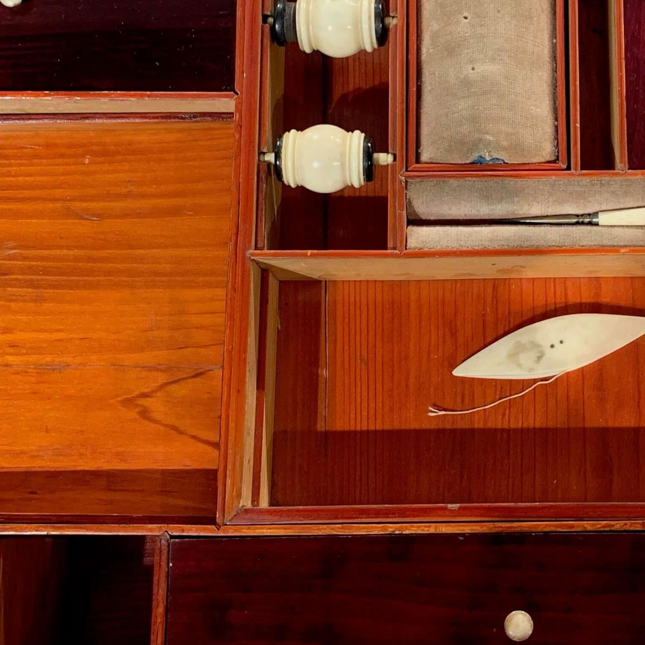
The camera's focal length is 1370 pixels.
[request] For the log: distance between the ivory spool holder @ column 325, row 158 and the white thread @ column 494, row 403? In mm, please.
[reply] It comes to 108mm.
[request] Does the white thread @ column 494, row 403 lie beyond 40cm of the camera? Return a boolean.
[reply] true
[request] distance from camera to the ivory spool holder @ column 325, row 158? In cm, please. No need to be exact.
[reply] Somewhere near 47cm.
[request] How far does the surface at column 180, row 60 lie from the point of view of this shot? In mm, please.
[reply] I'd estimate 474mm.
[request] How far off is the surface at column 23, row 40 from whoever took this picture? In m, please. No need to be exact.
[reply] Approximately 0.48m.
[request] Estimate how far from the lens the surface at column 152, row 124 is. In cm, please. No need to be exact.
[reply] That's 50cm.
